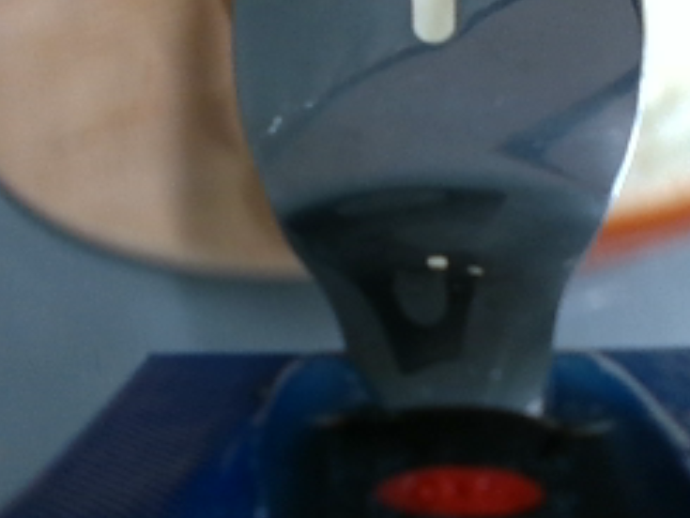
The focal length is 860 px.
Prompt: Given pixel [682, 201] and pixel [1, 246], return the one closer to the camera.
Response: Pixel [682, 201] sits closer.

Prompt: 300 millimetres: is pixel [221, 91] farther than that from the camera?
Response: No.

Prompt: Pixel [111, 190]: more than 300 millimetres from the lens or not?
Response: No.

Prompt: What's the as-the-crow-flies distance from pixel [682, 201] to pixel [111, 190]?
Response: My estimate is 92 millimetres.

Prompt: Find the real distance, not the image one, between pixel [680, 237] and pixel [221, 91].
Response: 88 millimetres or so.

